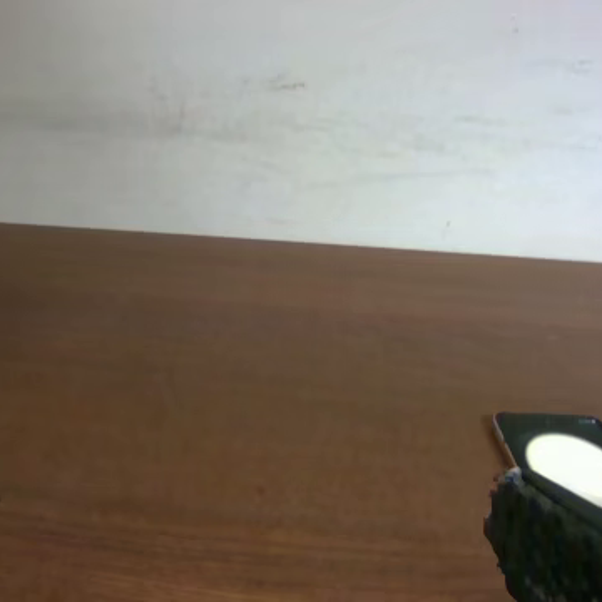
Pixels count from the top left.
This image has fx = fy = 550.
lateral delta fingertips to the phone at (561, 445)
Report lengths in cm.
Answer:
19.5cm to the right.
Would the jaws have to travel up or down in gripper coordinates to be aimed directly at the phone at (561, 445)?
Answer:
Down.
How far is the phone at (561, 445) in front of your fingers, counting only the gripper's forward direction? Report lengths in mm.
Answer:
195mm.
